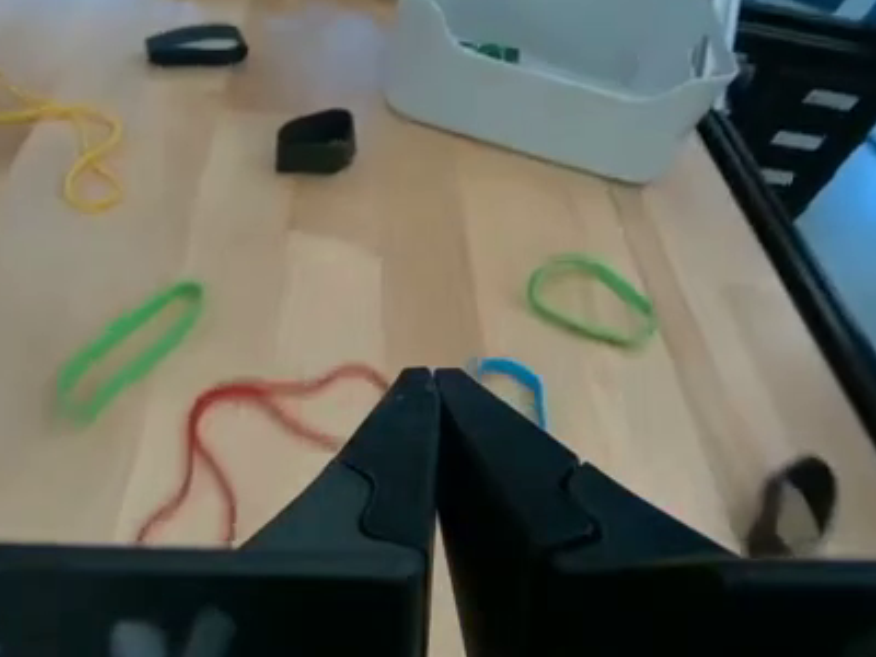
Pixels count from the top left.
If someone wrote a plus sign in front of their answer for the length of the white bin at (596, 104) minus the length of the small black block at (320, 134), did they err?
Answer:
no
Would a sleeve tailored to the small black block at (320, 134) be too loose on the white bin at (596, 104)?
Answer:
no
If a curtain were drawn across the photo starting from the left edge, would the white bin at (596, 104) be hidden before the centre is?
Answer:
no
